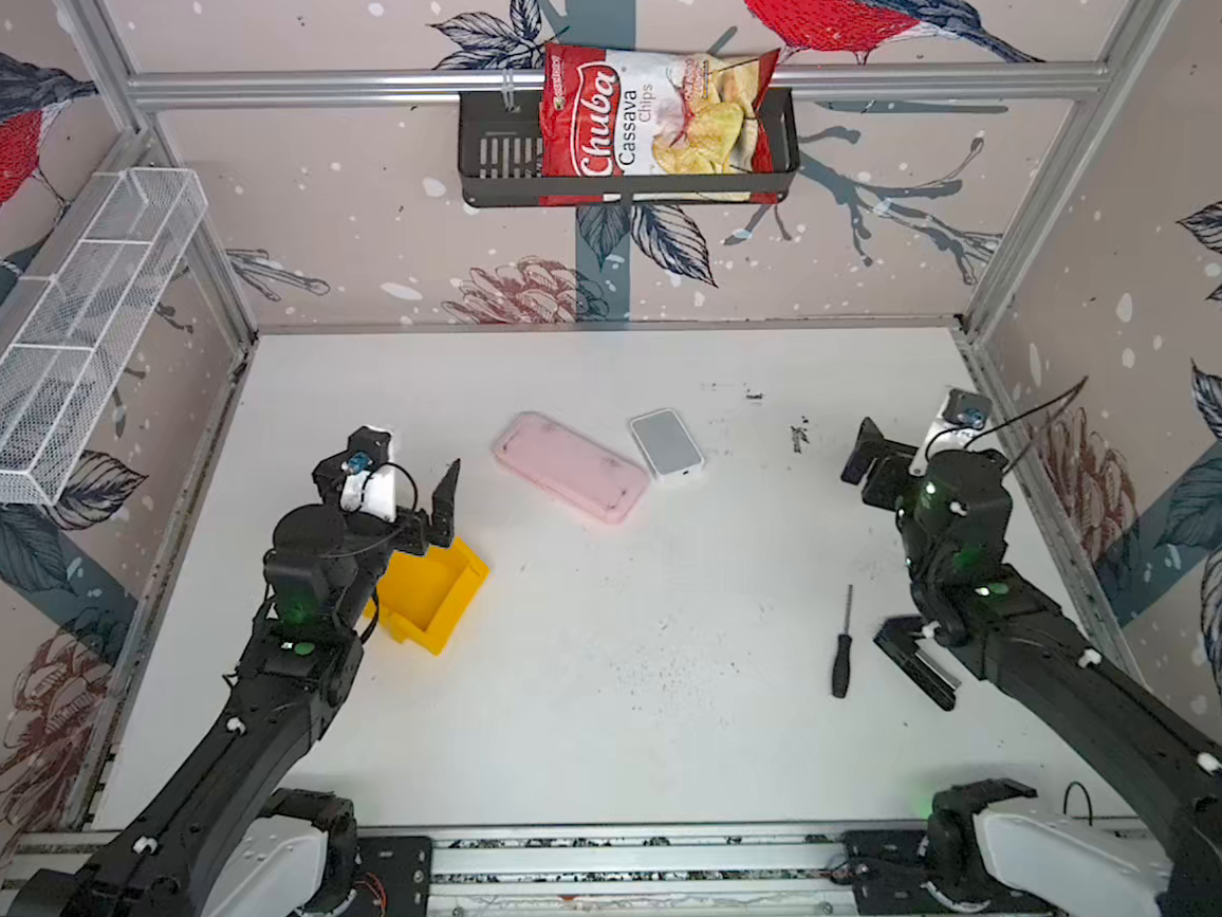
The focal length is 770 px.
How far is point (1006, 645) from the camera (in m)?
0.577
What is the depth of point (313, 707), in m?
0.581
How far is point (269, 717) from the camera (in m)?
0.551
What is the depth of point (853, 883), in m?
0.741
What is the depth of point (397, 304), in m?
1.252
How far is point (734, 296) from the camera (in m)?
1.233
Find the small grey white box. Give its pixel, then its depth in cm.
(667, 447), 106.2 cm
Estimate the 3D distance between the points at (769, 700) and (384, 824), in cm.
43.0
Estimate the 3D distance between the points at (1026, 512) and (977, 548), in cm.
47.4
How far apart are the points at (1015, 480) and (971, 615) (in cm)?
54.1
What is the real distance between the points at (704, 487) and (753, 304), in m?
0.355
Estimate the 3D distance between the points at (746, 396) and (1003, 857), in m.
0.653
